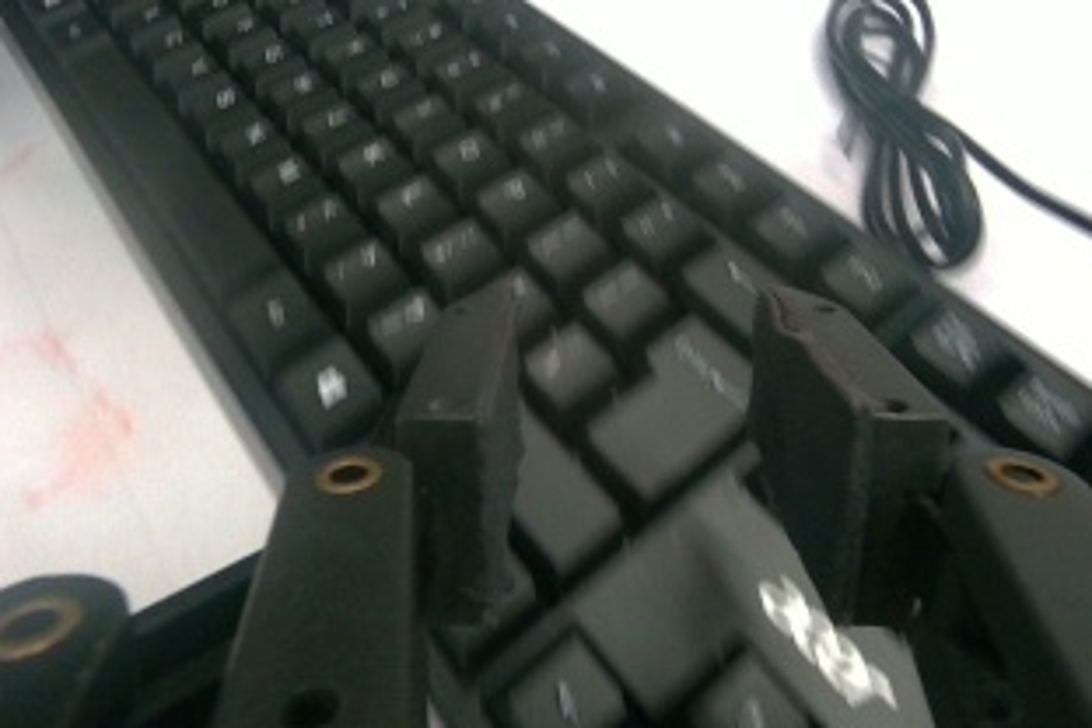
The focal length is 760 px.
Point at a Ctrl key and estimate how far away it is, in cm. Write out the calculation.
Pixel: (568, 694)
Edges: (516, 684), (614, 684)
Size in the image = 614 − 516 = 98 px
Physical size ≈ 1.5 cm
Distance = focal length × physical size ÷ size in the image = 760 × 1.5 ÷ 98 = 11.6 cm
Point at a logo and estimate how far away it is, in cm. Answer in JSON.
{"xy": [862, 684], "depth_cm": 11.6}
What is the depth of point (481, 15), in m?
0.221
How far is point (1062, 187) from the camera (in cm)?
20.5
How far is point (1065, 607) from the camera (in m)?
0.054
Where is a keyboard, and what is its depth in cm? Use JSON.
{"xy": [372, 148], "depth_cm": 18.7}
